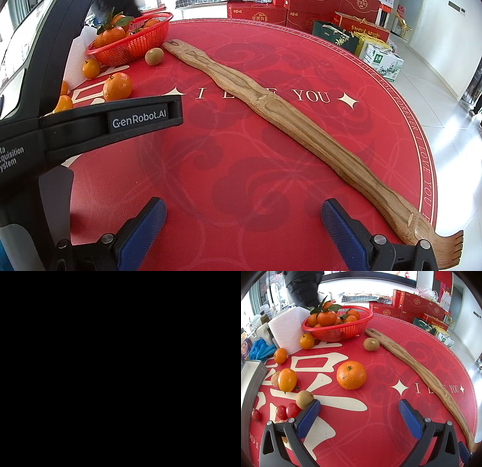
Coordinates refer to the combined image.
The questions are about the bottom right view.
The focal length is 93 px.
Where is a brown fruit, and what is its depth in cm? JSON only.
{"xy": [304, 399], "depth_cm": 9.4}
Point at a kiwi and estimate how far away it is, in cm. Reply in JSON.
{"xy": [371, 344], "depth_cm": 15.5}
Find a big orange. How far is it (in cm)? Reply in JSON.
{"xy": [351, 374], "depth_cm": 10.7}
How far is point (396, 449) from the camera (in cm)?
7.7
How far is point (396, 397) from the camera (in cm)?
11.8
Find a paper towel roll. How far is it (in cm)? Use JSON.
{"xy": [286, 331], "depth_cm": 13.1}
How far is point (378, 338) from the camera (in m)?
0.185
